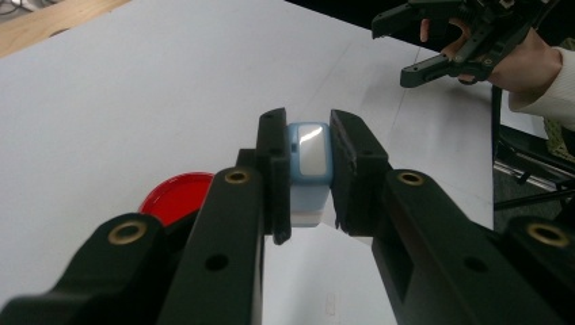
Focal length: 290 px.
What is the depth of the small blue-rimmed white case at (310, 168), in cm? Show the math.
Physical span ~ 3.5 cm
Endpoints: (310, 122), (311, 211)
Apparent span = sqrt((311 - 310)**2 + (211 - 122)**2) = 89 px
Distance = focal length * physical span / apparent span = 290 * 3.5 / 89 = 11.4 cm
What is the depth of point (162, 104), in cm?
29.3
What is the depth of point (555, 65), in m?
0.290
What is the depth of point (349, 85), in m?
0.358
